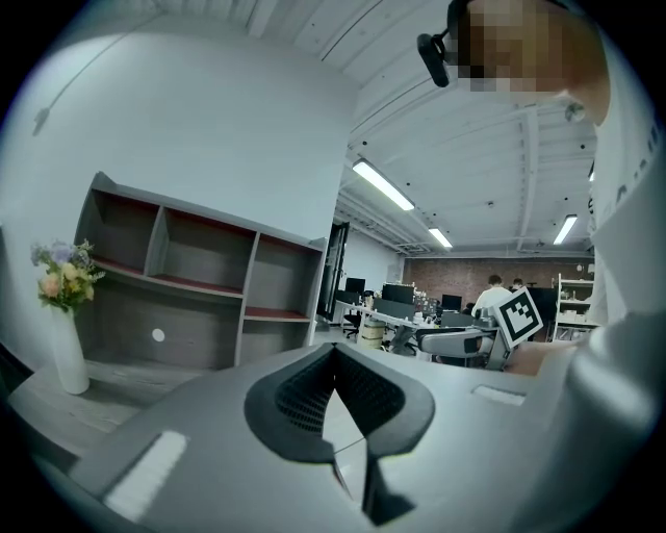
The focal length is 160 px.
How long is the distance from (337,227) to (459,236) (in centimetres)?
311.9

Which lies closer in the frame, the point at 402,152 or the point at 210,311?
the point at 210,311

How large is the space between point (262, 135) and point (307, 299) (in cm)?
75.0

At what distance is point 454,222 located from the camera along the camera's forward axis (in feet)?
9.081

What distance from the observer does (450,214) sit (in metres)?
2.575

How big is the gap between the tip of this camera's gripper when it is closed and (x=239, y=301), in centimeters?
54.9

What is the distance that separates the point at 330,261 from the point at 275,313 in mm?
3065

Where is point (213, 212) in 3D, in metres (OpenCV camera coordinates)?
(-0.415, -0.188, 0.462)

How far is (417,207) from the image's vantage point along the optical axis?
2.691m

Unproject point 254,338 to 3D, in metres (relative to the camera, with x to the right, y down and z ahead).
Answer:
(-0.310, 0.293, 0.560)

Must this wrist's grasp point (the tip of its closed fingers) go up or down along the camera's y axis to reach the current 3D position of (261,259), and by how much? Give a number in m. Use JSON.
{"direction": "up", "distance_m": 0.078}

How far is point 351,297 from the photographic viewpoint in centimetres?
317.6

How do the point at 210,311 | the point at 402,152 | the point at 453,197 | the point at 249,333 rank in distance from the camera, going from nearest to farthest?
the point at 210,311, the point at 249,333, the point at 402,152, the point at 453,197

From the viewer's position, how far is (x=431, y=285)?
4194mm

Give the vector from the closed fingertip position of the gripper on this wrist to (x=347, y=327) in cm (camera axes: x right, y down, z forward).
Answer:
(36.3, 143.3, 352.2)

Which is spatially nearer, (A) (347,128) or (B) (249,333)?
(B) (249,333)

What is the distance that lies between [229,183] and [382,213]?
3.074 meters

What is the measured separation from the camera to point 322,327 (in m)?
3.443

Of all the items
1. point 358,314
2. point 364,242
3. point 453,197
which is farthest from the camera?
point 364,242

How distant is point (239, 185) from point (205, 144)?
238 mm

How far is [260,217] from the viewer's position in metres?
0.574

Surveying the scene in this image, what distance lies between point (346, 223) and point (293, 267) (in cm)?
298.3

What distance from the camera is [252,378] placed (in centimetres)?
6.1

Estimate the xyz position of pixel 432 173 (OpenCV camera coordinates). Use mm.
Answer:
(1391, -1282, 1765)

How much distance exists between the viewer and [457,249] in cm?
375.4

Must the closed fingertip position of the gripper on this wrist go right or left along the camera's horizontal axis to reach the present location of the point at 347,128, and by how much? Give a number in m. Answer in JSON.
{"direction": "right", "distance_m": 0.094}

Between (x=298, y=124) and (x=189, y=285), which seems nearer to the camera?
(x=189, y=285)
